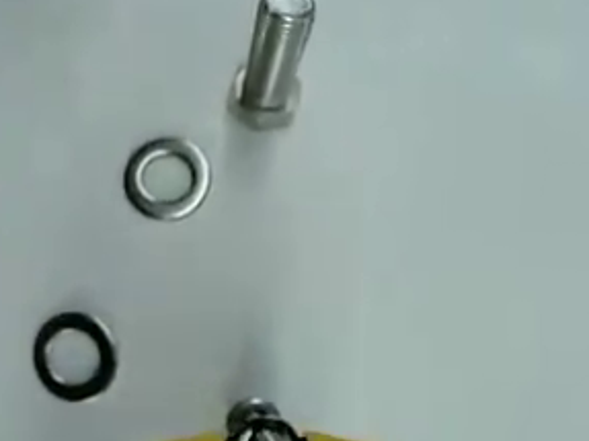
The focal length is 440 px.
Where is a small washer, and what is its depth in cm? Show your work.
Location: (183, 150)
Edge pixels: (126, 179), (210, 179)
Span in the image = 210 - 126 = 84 px
Physical span ~ 3.5 cm
Depth = focal length * physical span / span in the image = 440 * 3.5 / 84 = 18.3 cm
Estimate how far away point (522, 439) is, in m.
0.166
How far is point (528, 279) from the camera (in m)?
0.184
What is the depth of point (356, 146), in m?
0.188
